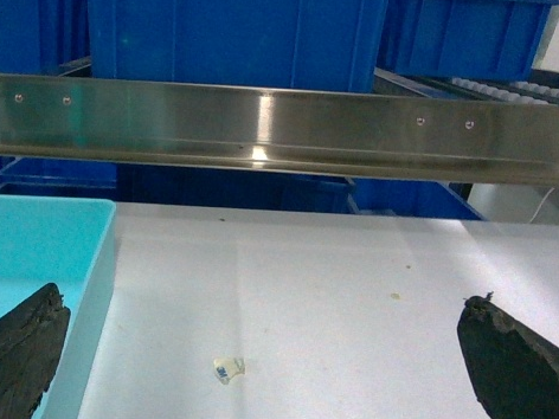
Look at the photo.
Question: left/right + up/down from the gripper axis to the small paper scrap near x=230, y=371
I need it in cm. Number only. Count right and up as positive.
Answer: (-0.5, -26.5)

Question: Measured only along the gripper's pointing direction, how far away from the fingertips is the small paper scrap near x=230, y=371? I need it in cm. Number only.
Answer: 19.7

